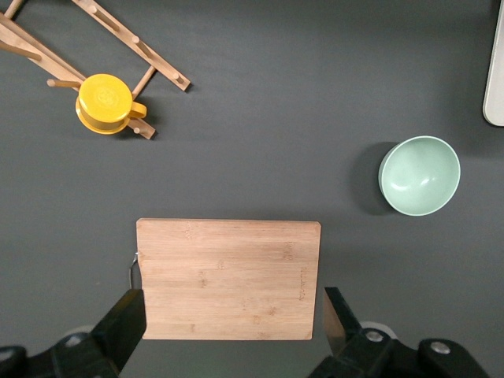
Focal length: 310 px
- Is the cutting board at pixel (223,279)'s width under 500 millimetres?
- yep
